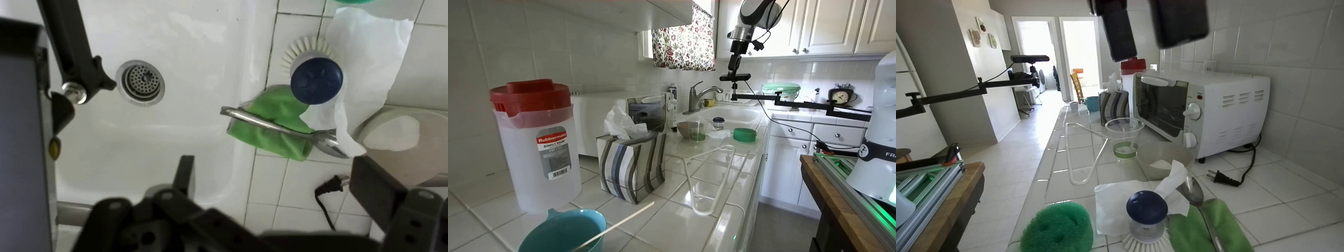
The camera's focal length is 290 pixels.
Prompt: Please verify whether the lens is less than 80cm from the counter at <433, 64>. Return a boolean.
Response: true

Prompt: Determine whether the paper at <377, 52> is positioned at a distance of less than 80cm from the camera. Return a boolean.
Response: true

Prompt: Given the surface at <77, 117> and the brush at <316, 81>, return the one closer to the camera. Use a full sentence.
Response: Between the surface at <77, 117> and the brush at <316, 81>, the one more in the foreground is the brush at <316, 81>.

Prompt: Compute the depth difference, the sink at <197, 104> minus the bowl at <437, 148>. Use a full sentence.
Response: With the bowl at <437, 148> set to zero depth, the sink at <197, 104> sits at 24.5cm.

